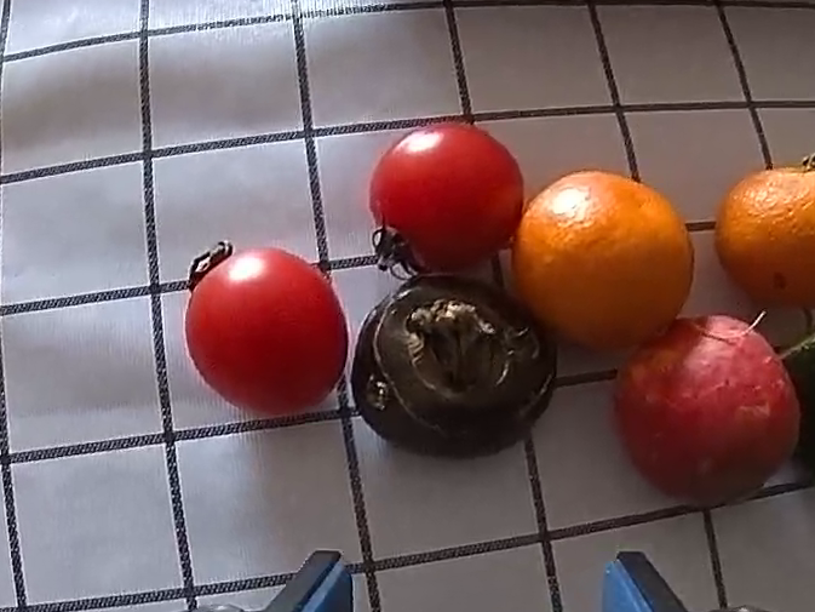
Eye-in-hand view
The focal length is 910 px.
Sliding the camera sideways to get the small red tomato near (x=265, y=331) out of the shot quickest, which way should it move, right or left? Right.
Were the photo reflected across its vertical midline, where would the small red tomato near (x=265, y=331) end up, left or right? Right.
